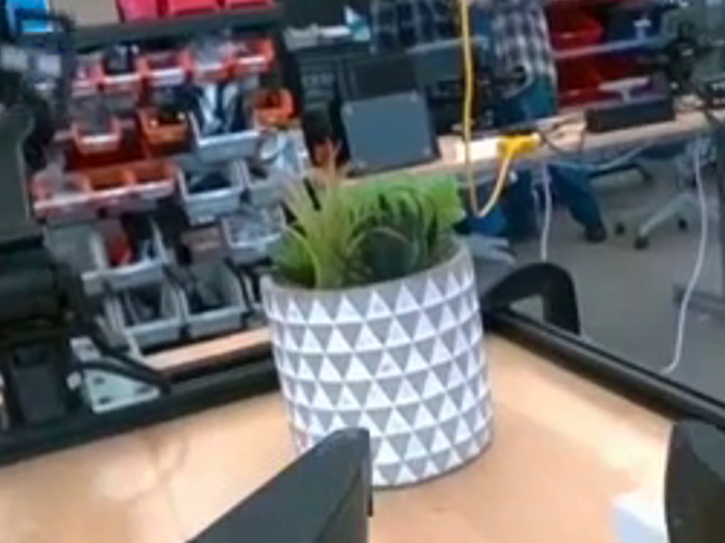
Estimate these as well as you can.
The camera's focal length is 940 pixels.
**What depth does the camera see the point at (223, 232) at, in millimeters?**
2446

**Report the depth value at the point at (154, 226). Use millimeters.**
2451

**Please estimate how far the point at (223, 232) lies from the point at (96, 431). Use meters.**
1.762

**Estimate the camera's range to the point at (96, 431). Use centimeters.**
70.5

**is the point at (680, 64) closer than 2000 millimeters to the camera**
No.

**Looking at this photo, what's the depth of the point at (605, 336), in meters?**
3.220

